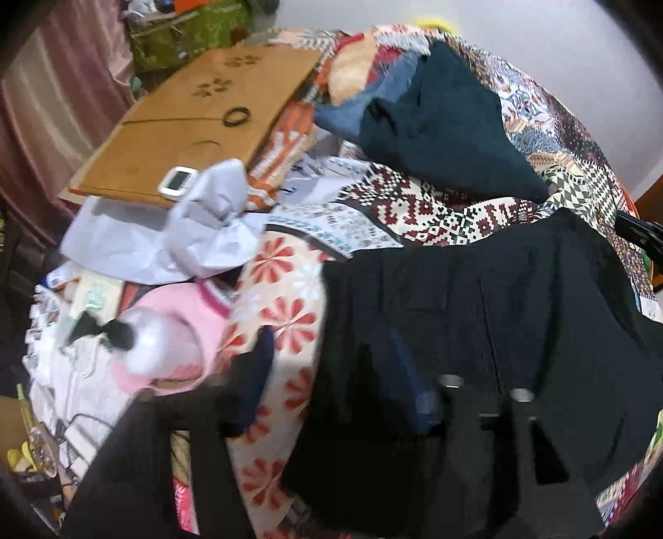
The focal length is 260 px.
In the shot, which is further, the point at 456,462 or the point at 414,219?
the point at 414,219

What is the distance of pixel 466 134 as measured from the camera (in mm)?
276

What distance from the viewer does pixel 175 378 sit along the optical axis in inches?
8.65

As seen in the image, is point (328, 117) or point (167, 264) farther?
point (167, 264)

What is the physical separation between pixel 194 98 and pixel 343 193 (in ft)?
1.191

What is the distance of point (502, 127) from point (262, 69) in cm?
47.7

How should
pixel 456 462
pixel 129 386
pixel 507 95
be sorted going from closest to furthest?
pixel 456 462
pixel 129 386
pixel 507 95

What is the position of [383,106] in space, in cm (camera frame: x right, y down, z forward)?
(5.6, -18.2, 24.4)

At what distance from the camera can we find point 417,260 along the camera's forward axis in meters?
0.170

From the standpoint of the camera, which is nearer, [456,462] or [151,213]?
[456,462]

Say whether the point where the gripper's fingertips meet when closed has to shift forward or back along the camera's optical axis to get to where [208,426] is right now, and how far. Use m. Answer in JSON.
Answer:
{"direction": "back", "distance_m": 0.073}

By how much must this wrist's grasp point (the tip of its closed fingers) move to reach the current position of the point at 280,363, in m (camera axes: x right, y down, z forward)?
(-0.036, 0.032, 0.035)

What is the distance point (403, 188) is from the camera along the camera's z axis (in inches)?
10.10

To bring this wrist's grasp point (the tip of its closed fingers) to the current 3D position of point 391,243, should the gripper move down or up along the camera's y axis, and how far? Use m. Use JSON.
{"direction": "up", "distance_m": 0.056}

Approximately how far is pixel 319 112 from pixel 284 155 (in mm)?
97

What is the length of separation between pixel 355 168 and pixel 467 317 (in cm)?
19.0

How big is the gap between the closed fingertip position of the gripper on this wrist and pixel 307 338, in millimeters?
51

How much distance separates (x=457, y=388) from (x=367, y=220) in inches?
6.52

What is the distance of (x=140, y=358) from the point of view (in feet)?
0.546

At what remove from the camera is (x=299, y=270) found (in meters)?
0.191

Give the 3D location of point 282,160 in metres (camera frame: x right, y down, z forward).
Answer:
(-0.073, -0.154, 0.341)

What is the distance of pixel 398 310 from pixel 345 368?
0.161 feet

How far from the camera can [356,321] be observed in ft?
0.516

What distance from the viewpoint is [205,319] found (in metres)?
0.256

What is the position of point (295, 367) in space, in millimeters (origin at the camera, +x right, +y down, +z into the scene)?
(-26, 69, 166)

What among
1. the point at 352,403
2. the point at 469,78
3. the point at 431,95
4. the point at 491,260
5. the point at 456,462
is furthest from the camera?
the point at 469,78

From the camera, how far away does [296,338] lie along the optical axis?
17.4cm
